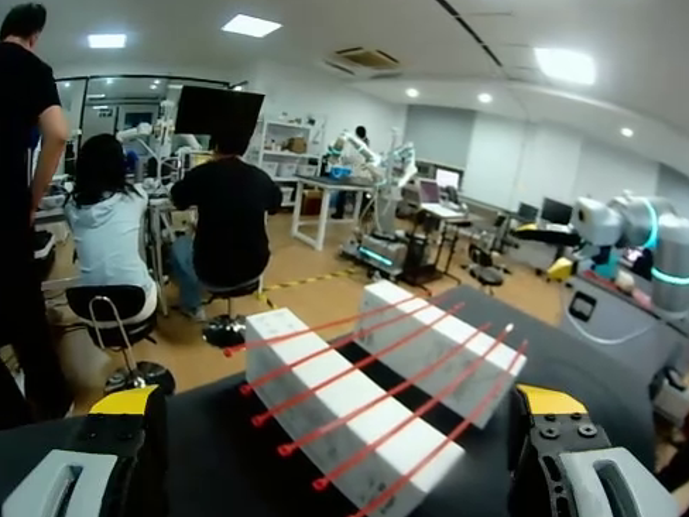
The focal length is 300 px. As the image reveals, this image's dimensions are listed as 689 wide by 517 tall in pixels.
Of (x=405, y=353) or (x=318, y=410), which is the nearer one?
(x=318, y=410)

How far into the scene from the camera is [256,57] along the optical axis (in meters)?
3.70

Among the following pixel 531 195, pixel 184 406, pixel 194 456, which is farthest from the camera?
pixel 531 195

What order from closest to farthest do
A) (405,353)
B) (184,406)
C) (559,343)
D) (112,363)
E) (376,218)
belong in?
(184,406)
(405,353)
(559,343)
(112,363)
(376,218)

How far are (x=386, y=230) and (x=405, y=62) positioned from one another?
2.49 m

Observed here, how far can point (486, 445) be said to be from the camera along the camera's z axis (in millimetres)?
322

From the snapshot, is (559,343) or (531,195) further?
(531,195)

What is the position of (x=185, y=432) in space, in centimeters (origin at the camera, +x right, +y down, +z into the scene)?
(-18.8, 20.6, 27.4)

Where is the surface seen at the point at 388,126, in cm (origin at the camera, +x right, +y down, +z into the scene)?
(90.0, -267.0, 559.4)

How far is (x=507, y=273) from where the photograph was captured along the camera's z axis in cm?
362.9

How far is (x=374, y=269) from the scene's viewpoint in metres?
2.91

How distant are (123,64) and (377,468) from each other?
19.216 ft

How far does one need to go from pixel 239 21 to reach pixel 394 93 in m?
3.15

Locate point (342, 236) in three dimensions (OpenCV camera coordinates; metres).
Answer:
(-0.028, -0.292, 3.995)

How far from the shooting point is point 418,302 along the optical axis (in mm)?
473

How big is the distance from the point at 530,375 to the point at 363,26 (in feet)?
11.20

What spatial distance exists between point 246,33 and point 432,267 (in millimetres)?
3648

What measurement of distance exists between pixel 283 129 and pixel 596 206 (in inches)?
183.73

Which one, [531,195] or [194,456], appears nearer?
[194,456]

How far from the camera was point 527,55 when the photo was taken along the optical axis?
2.13 metres

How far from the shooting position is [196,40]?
284.3cm

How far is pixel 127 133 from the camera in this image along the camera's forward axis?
6.770 ft

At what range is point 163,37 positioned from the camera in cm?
255.3
